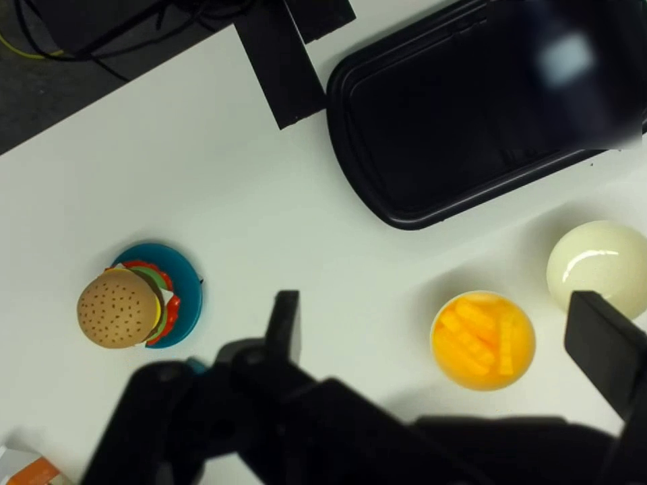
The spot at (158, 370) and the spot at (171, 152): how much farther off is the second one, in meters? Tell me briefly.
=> By about 0.355 meters.
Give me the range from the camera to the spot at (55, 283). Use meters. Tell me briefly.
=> Approximately 0.491 meters.
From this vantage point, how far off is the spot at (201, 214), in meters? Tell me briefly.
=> It's about 0.461 meters away.
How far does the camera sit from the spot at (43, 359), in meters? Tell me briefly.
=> Looks like 0.499 meters.
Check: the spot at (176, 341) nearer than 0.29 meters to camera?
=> No
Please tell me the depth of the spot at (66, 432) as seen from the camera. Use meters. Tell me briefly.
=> About 0.499 meters from the camera.
